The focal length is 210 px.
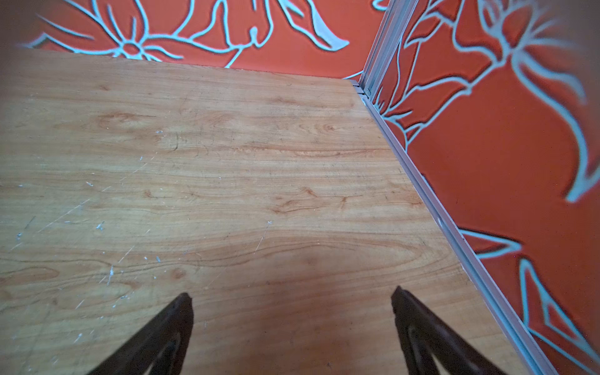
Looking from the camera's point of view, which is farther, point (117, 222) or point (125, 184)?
point (125, 184)

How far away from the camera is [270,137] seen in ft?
0.936

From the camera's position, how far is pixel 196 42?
396mm

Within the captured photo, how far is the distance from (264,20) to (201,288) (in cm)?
43.3

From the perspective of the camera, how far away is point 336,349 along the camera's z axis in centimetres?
15.1

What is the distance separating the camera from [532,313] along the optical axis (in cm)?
21.7

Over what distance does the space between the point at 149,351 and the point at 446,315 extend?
217 millimetres

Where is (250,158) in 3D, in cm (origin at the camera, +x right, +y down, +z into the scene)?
(-5.2, -2.8, 25.4)

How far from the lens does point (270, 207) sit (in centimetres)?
21.7

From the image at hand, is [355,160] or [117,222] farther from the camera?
[355,160]

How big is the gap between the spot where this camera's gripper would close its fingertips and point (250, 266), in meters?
0.091

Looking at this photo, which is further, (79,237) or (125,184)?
(125,184)

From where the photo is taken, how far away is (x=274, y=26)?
40.9 centimetres

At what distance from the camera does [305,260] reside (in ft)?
0.618

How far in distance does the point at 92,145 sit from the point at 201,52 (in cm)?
26.9

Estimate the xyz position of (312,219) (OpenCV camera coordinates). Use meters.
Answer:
(0.020, 0.034, 0.217)

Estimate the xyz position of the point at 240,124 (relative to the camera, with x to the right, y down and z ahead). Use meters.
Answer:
(-0.074, -0.075, 0.291)

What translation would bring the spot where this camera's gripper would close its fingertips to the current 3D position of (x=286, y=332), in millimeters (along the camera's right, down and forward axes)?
(-6, 50, 57)

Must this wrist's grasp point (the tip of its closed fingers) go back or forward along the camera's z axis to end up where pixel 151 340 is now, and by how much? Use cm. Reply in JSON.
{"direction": "back", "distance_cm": 2.7}

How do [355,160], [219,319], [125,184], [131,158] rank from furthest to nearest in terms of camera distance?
[355,160]
[131,158]
[125,184]
[219,319]

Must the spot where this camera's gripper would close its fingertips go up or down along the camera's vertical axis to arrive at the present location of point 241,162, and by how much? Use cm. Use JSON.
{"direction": "up", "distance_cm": 7.4}

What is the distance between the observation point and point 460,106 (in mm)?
290

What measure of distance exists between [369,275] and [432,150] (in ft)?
0.798

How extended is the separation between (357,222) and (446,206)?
17.8 centimetres

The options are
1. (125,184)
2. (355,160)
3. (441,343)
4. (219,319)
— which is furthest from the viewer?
(355,160)

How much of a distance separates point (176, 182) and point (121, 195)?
0.154ft

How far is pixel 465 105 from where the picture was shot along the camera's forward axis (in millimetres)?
283
